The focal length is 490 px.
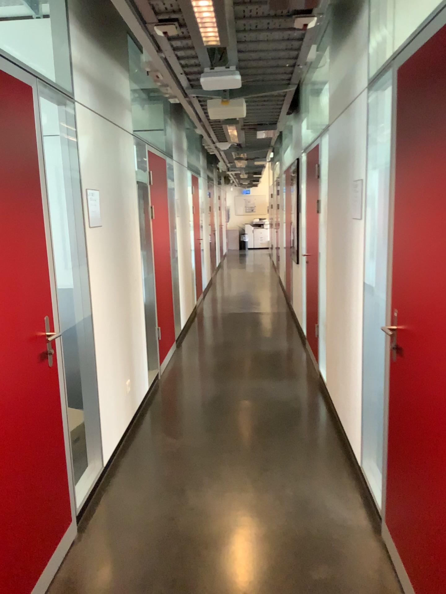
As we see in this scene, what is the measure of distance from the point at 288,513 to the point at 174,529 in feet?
1.92

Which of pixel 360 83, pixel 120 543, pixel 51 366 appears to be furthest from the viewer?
pixel 360 83

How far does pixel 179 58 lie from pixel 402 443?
203 centimetres

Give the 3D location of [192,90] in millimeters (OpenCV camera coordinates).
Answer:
(-182, -1250, 3078)

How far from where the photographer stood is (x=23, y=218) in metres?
1.93

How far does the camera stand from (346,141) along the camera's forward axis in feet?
10.1

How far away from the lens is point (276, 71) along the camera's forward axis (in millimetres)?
2725

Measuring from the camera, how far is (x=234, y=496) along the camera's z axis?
269cm

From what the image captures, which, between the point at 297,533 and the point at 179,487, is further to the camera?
the point at 179,487

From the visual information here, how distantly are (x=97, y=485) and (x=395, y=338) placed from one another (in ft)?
6.20

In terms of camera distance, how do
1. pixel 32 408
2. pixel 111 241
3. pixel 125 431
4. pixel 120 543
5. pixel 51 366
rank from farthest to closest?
pixel 125 431 → pixel 111 241 → pixel 120 543 → pixel 51 366 → pixel 32 408

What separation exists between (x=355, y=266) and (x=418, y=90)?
1.44m

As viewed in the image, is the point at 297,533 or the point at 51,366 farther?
the point at 297,533

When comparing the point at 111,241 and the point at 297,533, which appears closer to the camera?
the point at 297,533

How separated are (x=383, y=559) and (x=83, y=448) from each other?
1.68 m

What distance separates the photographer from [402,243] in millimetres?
1897

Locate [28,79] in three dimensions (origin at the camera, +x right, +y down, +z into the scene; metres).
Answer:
(-0.80, -0.88, 2.04)

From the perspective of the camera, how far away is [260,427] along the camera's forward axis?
11.6 feet

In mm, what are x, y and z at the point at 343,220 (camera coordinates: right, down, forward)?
(804, -463, 3254)

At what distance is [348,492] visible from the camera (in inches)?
106

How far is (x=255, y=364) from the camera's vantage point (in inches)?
192

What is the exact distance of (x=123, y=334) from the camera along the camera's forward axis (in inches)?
137

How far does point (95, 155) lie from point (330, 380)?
233cm
